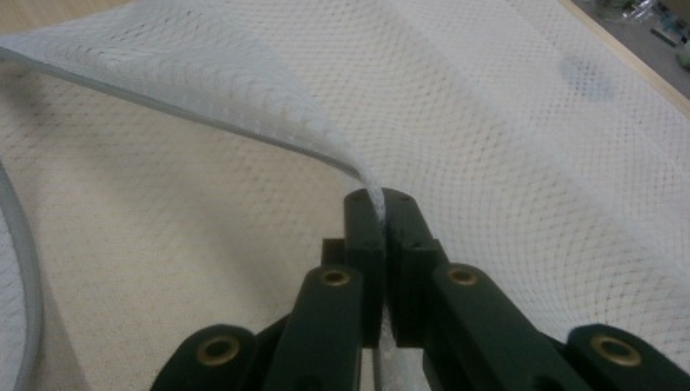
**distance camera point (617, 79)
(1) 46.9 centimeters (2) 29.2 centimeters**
(2)

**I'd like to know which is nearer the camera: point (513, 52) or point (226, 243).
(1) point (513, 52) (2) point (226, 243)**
(2)

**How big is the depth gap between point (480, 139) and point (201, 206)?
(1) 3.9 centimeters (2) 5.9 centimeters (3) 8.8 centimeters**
(2)

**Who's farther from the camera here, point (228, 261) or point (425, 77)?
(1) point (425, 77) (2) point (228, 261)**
(1)

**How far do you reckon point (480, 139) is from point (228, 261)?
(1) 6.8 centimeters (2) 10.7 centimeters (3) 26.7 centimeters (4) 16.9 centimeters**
(4)

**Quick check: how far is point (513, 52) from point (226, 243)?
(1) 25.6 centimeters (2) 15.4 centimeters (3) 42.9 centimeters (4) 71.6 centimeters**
(1)

